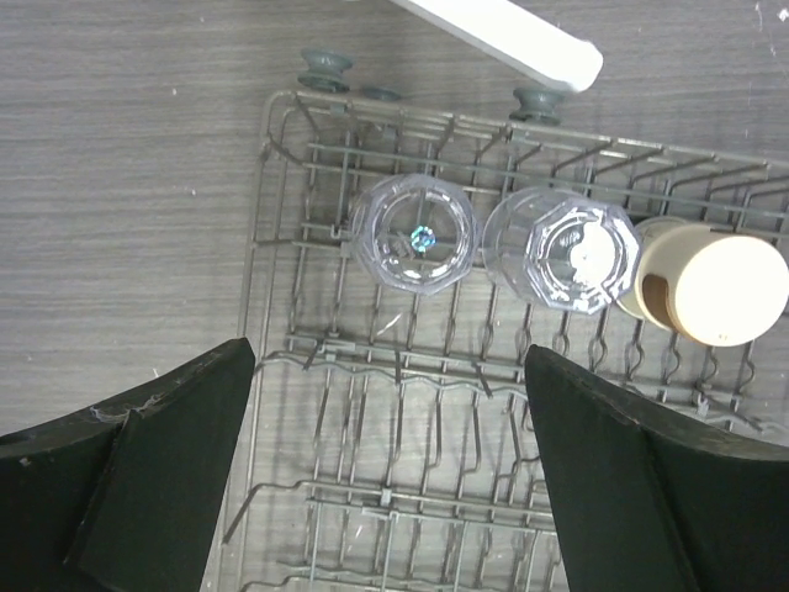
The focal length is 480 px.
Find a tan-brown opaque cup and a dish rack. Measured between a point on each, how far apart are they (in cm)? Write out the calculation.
Tan-brown opaque cup: at (713, 286), depth ≈ 26.9 cm
Dish rack: at (387, 471), depth ≈ 38.3 cm
Gap in the image plane ≈ 23.5 cm
Depth gap = 38.3 − 26.9 = 11.4 cm
Total distance = √(gap in the image plane² + depth gap²) = √(23.5² + 11.4²) = 26.1 cm
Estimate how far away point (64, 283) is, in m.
0.367
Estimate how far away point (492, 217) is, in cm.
34.3
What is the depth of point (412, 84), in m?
0.345
